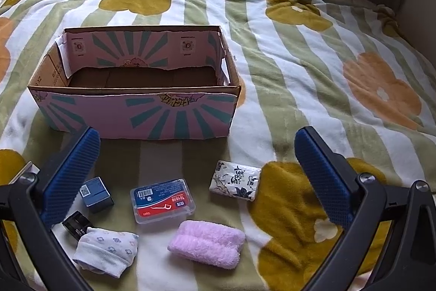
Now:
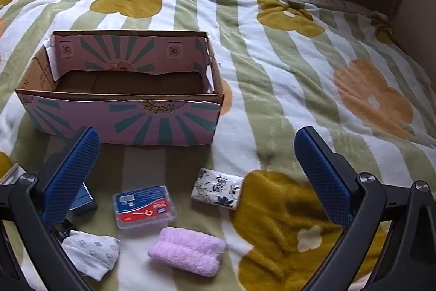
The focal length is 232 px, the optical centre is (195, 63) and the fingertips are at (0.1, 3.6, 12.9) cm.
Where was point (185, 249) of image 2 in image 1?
[205, 242]
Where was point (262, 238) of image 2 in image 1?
[281, 228]
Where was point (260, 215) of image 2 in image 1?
[278, 206]
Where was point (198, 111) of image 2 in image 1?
[215, 103]
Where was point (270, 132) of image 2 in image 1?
[284, 124]
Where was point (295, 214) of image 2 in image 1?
[311, 204]
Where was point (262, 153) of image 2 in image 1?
[278, 145]
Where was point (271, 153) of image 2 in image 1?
[286, 144]
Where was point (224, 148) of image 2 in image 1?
[240, 140]
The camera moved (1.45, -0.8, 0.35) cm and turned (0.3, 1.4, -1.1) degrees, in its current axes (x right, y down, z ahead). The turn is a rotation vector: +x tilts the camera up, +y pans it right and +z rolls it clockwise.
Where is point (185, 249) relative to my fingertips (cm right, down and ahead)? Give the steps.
Match in image 1: (205, 242)
Lens distortion: too large to triangulate
Depth by eye ≈ 19.7 cm
Right of the camera ≈ -1.2 cm
Down from the camera ≈ 20.8 cm
From the fingertips = (right, down, depth) - fingertips = (-1.2, 20.8, 19.7) - (0.1, 3.6, 12.9) = (-1.3, 17.2, 6.8) cm
Between the fingers? no
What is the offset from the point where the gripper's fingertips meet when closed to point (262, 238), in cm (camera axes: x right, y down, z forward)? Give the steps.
Match in image 1: (281, 228)
Lens distortion: too large to triangulate
Depth by eye ≈ 22.9 cm
Right of the camera ≈ 8.8 cm
Down from the camera ≈ 22.7 cm
From the fingertips = (right, down, depth) - fingertips = (8.8, 22.7, 22.9) - (0.1, 3.6, 12.9) = (8.7, 19.1, 10.0) cm
Between the fingers? no
